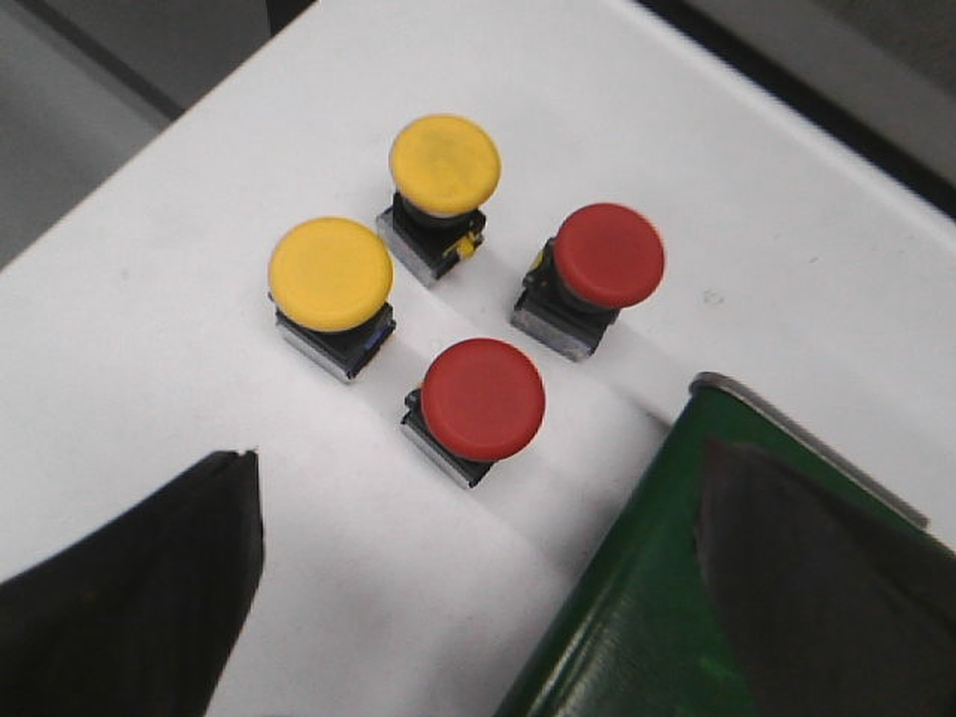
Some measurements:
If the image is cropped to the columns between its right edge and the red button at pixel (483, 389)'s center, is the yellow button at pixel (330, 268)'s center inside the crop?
no
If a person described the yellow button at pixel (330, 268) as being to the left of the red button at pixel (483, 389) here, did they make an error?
no
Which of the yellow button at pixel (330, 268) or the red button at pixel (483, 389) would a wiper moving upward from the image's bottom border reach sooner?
the red button
